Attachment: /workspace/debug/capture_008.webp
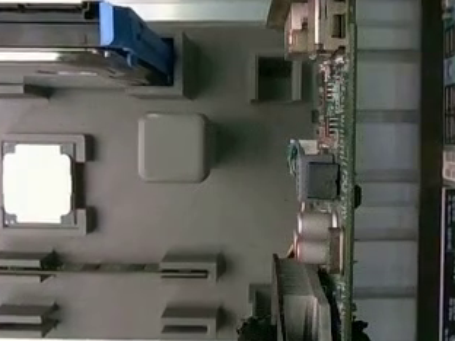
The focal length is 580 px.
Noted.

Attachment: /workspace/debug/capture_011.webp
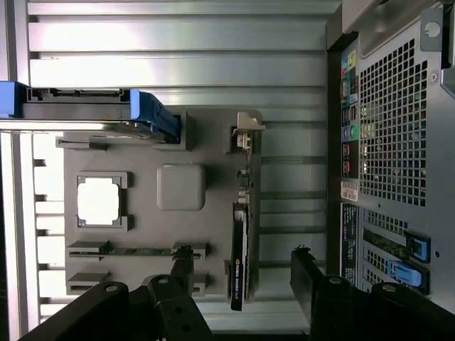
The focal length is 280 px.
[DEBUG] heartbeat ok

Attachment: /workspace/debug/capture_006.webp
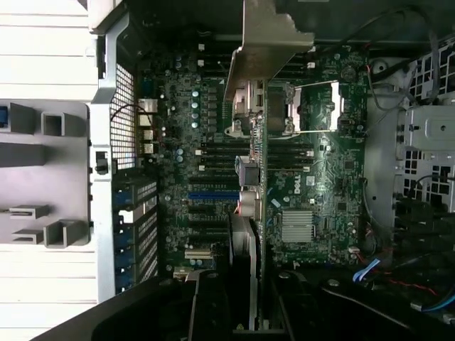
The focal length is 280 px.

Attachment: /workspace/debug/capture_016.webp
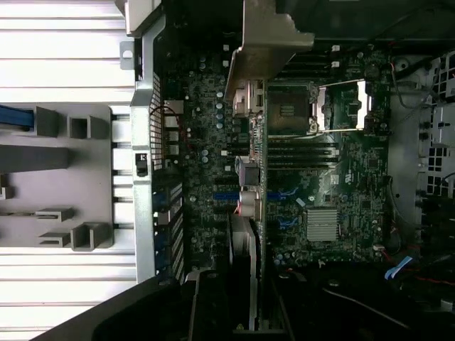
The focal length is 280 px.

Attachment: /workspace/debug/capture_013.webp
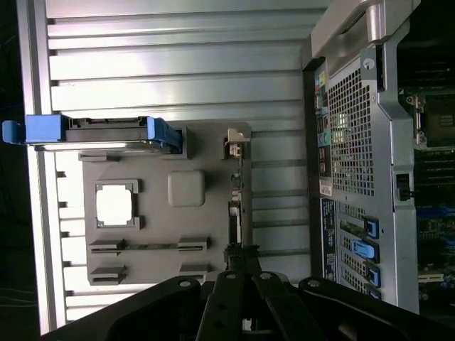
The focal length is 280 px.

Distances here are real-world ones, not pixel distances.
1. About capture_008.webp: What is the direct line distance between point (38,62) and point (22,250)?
approx. 18.9cm
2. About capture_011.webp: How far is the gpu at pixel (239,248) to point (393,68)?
approx. 18.4cm
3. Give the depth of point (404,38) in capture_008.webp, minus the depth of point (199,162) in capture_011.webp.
5.8cm
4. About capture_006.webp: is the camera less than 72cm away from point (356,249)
yep
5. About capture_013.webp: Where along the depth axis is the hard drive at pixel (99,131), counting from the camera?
approx. 21.2cm
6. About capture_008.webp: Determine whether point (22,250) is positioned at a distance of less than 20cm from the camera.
nope
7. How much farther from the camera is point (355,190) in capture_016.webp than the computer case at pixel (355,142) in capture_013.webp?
13.5cm
